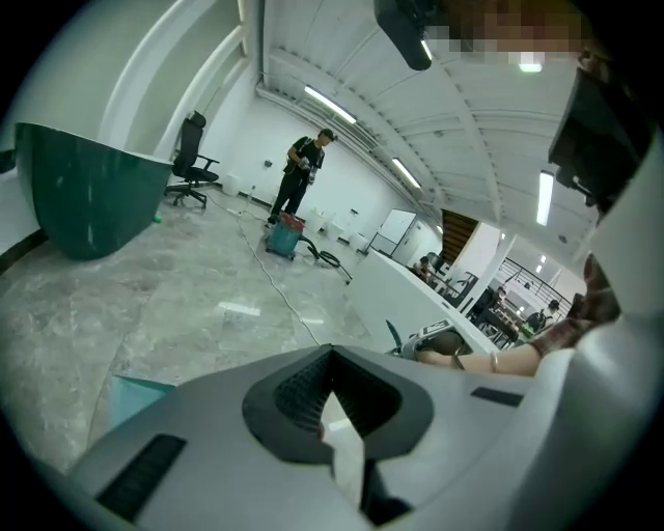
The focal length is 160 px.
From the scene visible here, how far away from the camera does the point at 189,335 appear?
1.702 ft

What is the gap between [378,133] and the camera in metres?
2.981

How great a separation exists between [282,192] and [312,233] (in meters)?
1.827

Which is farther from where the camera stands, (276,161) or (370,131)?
(276,161)

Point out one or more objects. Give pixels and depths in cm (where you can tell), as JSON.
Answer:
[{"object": "pan", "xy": [135, 399]}, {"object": "dark green curved panel", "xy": [88, 198]}, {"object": "office chair", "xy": [193, 156]}, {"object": "person", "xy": [301, 172], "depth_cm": 210.7}]

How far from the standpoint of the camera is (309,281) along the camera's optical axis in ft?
5.182

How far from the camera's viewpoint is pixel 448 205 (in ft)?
12.730

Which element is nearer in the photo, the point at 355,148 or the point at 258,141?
the point at 258,141

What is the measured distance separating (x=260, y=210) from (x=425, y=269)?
14.188 ft

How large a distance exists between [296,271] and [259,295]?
637 millimetres

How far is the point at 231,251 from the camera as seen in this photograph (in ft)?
4.173

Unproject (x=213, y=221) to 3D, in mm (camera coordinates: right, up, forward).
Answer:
(-1384, 577, 1572)

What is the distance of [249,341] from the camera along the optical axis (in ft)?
2.248

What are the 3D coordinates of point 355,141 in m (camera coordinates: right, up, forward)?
(0.665, 3.348, 3.388)

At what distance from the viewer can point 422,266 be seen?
385.7 cm

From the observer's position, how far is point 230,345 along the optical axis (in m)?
0.610

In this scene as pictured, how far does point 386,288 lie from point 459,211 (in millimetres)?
4321

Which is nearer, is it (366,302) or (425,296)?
(425,296)
